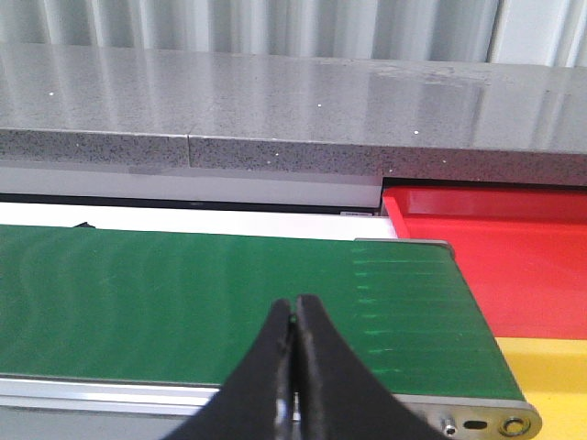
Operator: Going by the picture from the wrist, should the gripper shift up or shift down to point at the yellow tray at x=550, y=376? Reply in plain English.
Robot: Camera frame says down.
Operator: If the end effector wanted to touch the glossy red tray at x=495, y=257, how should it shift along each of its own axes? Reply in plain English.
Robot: You'd move 207 millimetres to the right, 141 millimetres down and 328 millimetres forward.
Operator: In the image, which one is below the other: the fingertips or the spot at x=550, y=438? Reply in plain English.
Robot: In the image, the spot at x=550, y=438 is below the fingertips.
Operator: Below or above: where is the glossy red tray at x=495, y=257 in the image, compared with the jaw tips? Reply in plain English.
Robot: In the image, the glossy red tray at x=495, y=257 is above the jaw tips.
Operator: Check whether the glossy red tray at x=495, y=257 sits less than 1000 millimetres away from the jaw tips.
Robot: yes
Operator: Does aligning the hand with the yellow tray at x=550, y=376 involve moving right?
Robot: yes
